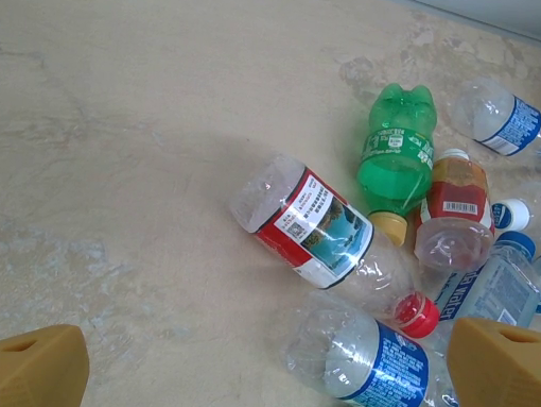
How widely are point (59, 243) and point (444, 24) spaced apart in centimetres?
55.4

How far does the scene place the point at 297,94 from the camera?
1.317 feet

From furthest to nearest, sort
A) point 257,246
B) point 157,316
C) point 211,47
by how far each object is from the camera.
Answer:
point 211,47 → point 257,246 → point 157,316

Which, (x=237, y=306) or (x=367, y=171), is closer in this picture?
(x=237, y=306)

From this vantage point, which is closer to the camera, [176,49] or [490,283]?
[490,283]

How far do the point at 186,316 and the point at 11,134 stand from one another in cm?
17.4

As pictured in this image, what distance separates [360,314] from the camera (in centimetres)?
27.6

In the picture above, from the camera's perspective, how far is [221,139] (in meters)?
0.345

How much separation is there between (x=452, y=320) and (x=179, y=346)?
19.8 centimetres

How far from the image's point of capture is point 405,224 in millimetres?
326

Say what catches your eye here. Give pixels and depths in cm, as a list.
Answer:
- red label [317, 227]: 27.1 cm
- brown bottle [455, 212]: 33.0 cm
- blue label [376, 366]: 25.6 cm
- green bottle [397, 142]: 34.5 cm

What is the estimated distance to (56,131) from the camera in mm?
292

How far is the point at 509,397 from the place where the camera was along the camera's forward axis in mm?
74

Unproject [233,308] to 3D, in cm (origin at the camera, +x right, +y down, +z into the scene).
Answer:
(-2.6, 7.4, 29.4)

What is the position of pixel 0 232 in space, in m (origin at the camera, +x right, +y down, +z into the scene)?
(-0.169, 0.018, 0.253)

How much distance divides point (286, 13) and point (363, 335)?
34.4 centimetres

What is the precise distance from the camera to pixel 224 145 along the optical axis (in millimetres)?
345

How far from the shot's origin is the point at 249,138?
35.7 centimetres
